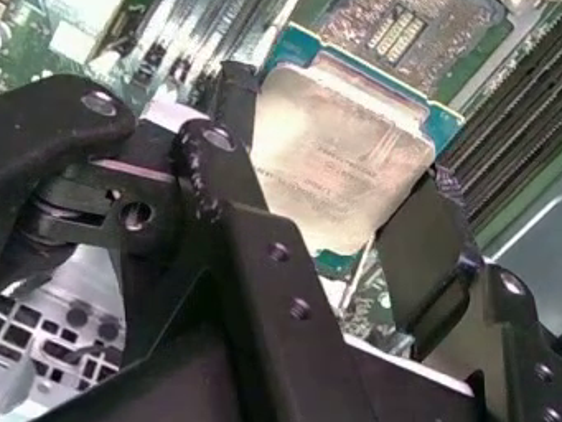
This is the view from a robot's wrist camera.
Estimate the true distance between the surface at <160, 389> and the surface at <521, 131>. Looks like 214 mm.
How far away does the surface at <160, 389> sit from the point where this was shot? Looks like 68 mm.
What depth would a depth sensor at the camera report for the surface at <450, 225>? About 134 mm.
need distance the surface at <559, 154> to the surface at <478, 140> approx 33 mm
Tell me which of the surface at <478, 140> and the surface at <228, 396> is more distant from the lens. It would be the surface at <478, 140>.
